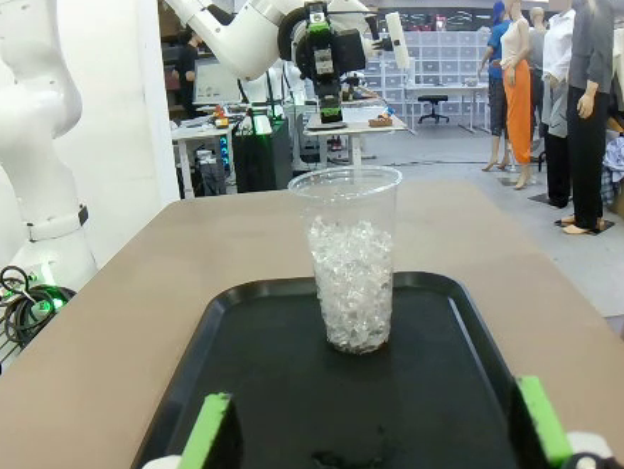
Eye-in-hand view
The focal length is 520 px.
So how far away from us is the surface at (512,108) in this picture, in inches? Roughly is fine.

151

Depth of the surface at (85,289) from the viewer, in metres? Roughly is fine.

0.61

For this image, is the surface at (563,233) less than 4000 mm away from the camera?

Yes

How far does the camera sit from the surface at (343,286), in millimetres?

408

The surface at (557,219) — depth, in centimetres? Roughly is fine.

316

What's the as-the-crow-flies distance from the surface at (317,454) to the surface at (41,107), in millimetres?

698

